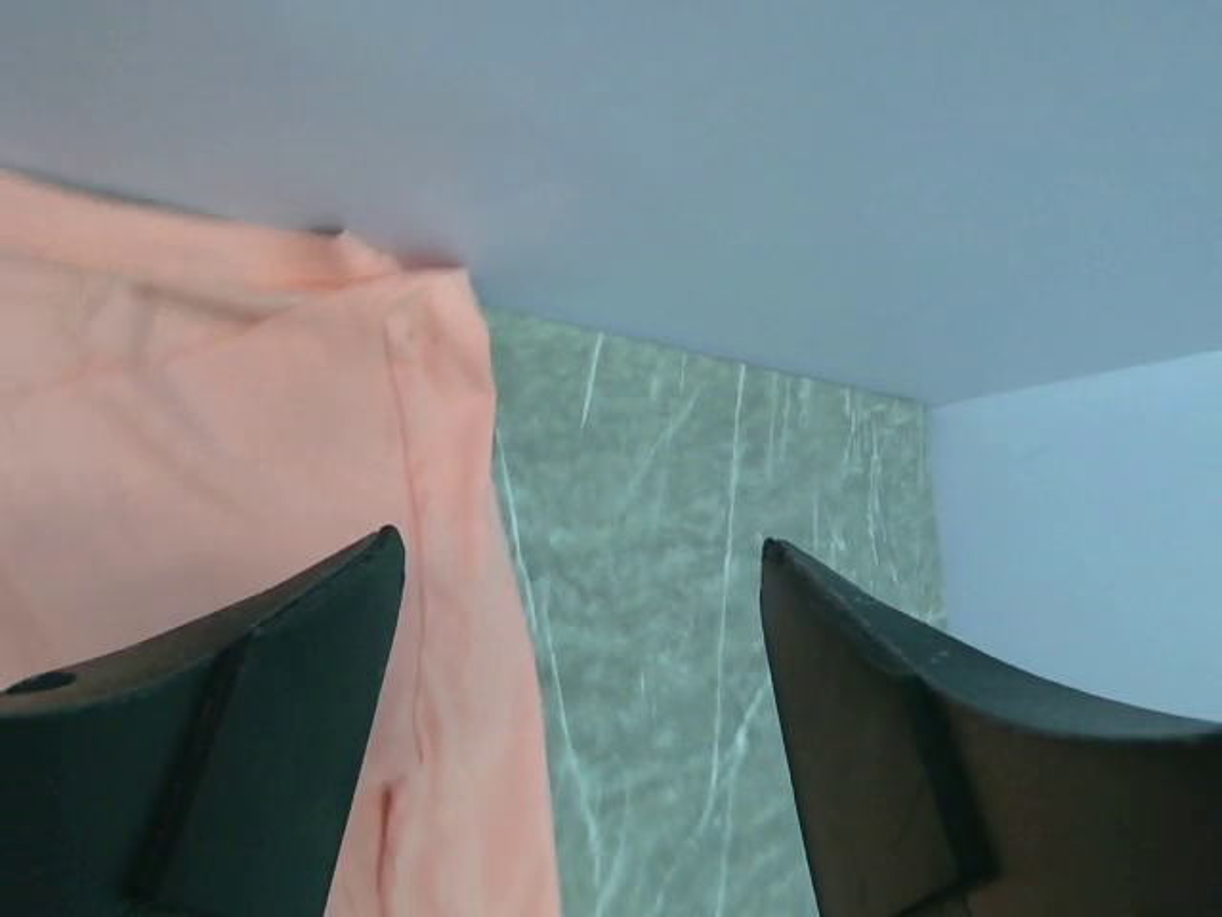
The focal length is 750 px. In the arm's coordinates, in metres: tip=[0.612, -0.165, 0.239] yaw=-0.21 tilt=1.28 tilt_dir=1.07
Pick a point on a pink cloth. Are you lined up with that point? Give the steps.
Pink cloth: pixel (231, 396)
Where the gripper would land if lowered vertically: (221, 610)
Gap right in the picture ≈ -0.010 m
Gap up in the picture ≈ 0.089 m
Picture right, in the arm's axes = (cos(yaw), sin(yaw)) = (cos(-0.21), sin(-0.21)) = (0.978, -0.208)
Picture up, in the arm's axes = (-sin(yaw), cos(yaw)) = (0.208, 0.978)
Move = gap right · picture right + gap up · picture up = -0.010 · (0.978, -0.208) + 0.089 · (0.208, 0.978) = (0.009, 0.089) m
New position = tip + move = (0.612, -0.165) + (0.009, 0.089) = (0.621, -0.076) m
Distance to move = √(0.009² + 0.089²) = 0.089 m
Lined up (within 0.02 m)? 0.089 ≥ 0.02, so no
